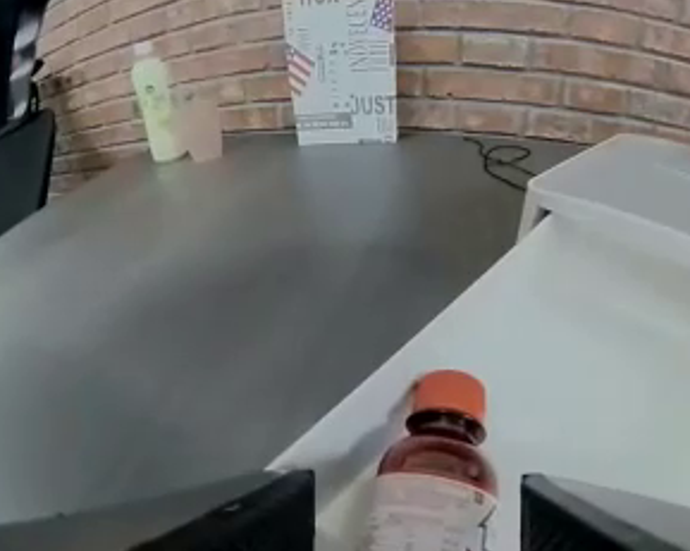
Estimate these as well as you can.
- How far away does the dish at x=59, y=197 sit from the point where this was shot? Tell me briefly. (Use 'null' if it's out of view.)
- null
- What is the distance between the camera and point x=672, y=82? Tell me briefly.
- About 42.3 centimetres.
- How far from the camera would you say the small bottle at x=430, y=506 is? Tell me briefly. (Use 'null' if it's out of view.)
- 9.4 centimetres, roughly.
